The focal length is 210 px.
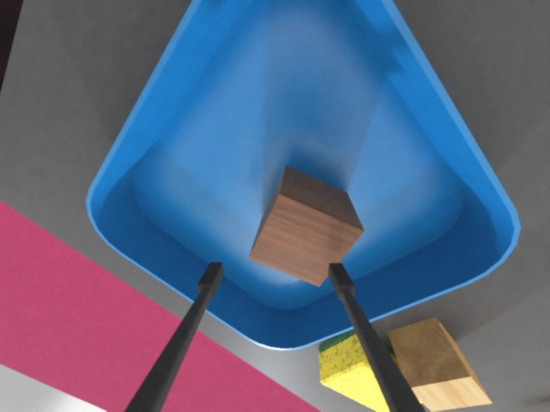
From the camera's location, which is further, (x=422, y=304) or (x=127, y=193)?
(x=422, y=304)

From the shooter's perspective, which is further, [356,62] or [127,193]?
[127,193]

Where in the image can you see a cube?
(305, 227)

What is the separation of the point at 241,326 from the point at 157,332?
2049 millimetres

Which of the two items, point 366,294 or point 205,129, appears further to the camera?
point 366,294

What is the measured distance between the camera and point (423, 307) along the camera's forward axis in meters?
0.19

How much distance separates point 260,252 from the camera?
0.12 m

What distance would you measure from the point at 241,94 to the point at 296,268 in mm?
108

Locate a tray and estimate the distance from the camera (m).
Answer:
[321,123], 0.126 m

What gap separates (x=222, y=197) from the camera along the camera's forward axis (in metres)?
0.16

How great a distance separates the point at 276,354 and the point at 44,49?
347 millimetres

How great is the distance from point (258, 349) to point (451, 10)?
336 mm

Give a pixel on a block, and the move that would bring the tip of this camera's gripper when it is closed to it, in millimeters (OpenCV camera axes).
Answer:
(436, 367), offset (134, 102, 64)

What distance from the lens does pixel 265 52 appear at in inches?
4.41

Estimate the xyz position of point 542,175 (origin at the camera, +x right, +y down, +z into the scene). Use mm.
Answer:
(165, -19, 128)

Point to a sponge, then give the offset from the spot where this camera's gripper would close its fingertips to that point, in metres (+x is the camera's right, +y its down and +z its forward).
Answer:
(351, 371), offset (0.072, 0.123, 0.087)

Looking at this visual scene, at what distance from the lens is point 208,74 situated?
0.12m

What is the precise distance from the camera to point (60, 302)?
1.69 m

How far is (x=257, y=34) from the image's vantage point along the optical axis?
0.11m

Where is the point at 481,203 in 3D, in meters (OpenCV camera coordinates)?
(0.120, -0.002, 0.120)

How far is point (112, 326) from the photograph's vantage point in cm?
177.5
